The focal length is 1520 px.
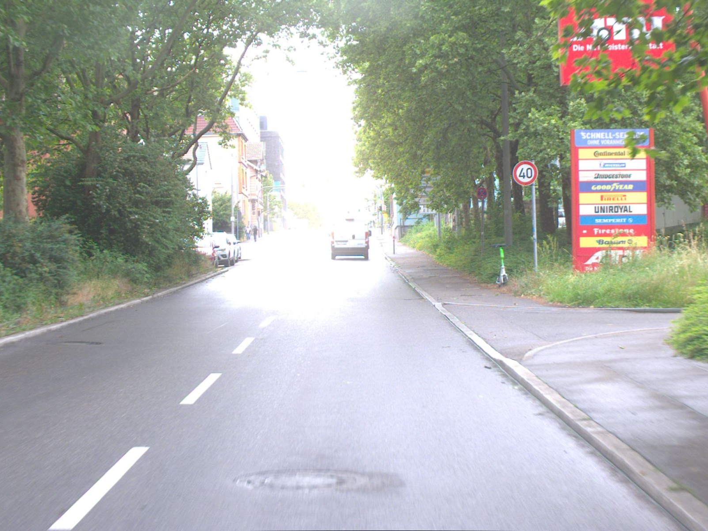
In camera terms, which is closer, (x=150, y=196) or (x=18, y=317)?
(x=18, y=317)

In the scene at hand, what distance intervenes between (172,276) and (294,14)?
16172 mm

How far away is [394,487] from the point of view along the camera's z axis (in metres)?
9.33

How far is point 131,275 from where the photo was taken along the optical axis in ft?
118

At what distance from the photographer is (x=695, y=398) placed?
1304cm

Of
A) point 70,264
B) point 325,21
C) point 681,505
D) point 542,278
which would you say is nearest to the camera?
point 681,505

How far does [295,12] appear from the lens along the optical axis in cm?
5700

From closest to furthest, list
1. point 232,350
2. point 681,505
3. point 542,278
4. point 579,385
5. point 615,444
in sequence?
point 681,505 → point 615,444 → point 579,385 → point 232,350 → point 542,278

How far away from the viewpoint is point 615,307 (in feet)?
95.7

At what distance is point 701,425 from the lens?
11519mm

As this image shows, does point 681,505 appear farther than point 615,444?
No

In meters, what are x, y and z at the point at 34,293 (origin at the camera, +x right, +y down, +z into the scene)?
(-5.43, 0.47, 25.83)

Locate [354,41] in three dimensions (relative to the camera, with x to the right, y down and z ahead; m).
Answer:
(0.00, -8.32, 56.76)

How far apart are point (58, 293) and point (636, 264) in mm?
13140

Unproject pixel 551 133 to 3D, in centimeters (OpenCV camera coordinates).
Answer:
(533, -354, 4083)

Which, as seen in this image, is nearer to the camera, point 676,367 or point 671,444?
point 671,444

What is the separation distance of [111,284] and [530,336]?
41.1 feet

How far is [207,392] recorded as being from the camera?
1493 cm

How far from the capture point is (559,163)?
40.6 m

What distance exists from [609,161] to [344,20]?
21793 mm

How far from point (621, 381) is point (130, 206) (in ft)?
82.0

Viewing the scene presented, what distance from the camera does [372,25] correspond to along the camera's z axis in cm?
5402

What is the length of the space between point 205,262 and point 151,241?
36.3 feet
